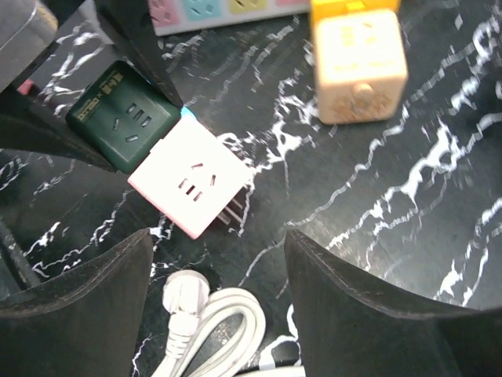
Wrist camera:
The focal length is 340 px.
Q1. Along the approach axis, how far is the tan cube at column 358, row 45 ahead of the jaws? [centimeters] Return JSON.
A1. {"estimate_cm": 14.2}

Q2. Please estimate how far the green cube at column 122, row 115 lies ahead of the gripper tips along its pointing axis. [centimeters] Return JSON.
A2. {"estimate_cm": 9.8}

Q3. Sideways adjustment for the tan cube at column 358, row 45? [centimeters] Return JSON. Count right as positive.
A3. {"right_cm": 9.7}

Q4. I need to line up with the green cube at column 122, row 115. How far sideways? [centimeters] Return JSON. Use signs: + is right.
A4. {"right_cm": -6.1}

